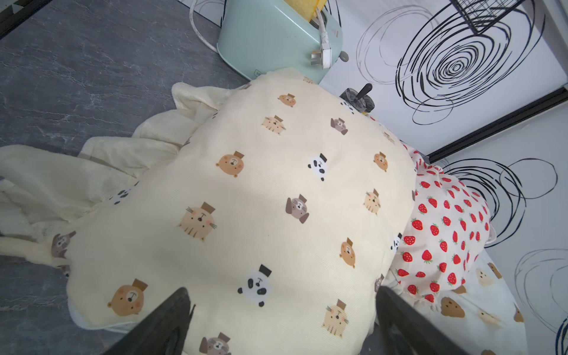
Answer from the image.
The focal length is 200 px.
The sideways correction needed to align the end effector with the strawberry pillowcase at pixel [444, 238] is 10.7 inches to the right.
The fingertips would draw level with the strawberry pillowcase after a forward move of 7.6 inches.
